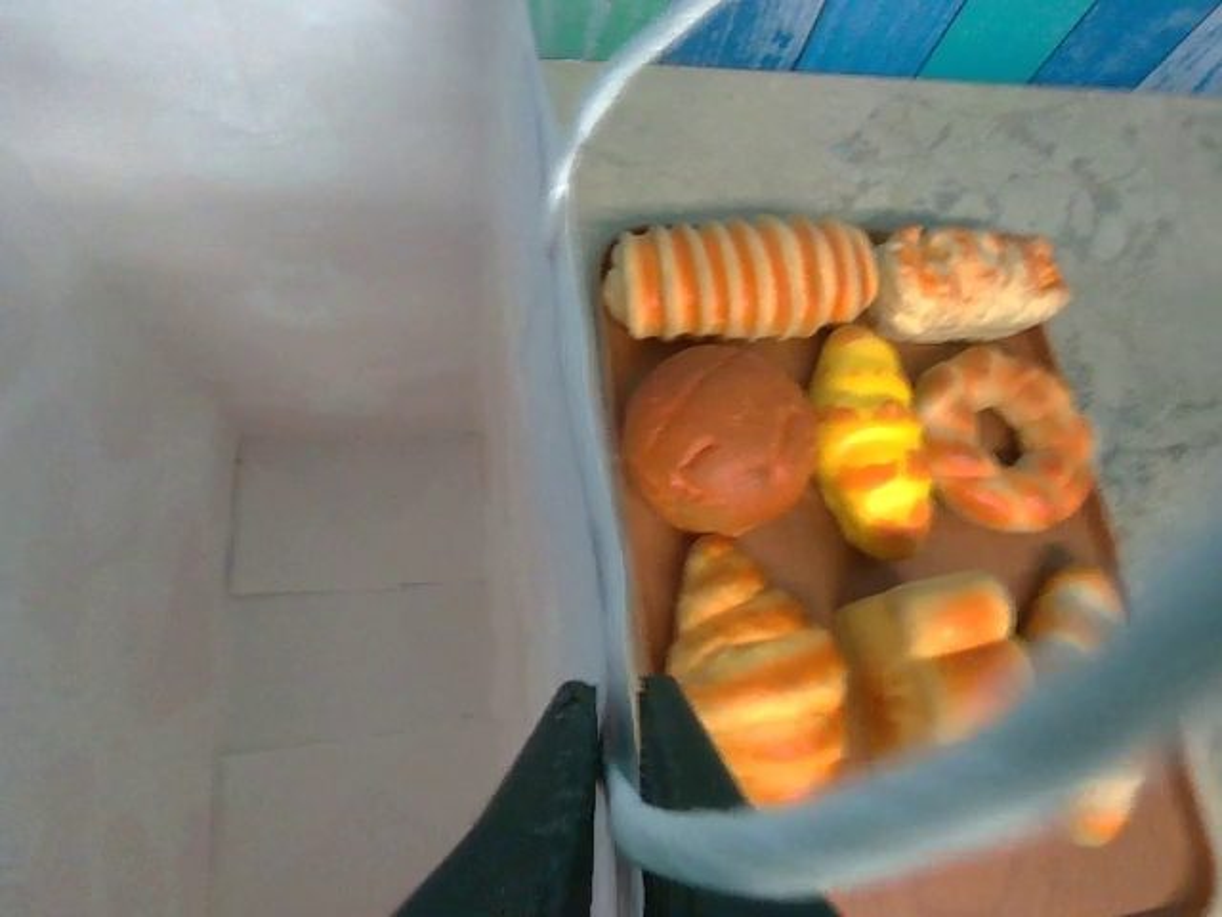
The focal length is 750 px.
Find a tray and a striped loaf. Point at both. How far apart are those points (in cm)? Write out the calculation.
Tray: at (1156, 870), depth: about 35.7 cm
Striped loaf: at (766, 276), depth: about 37.8 cm
Difference in the image plane: about 34.5 cm
Depth difference = 37.8 - 35.7 = 2.1 cm
Straight-line distance = sqrt(difference in the image plane^2 + depth difference^2) = sqrt(34.5^2 + 2.1^2) = 34.6 cm
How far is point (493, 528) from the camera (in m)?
0.350
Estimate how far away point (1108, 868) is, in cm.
35.2
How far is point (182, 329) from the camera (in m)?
0.260
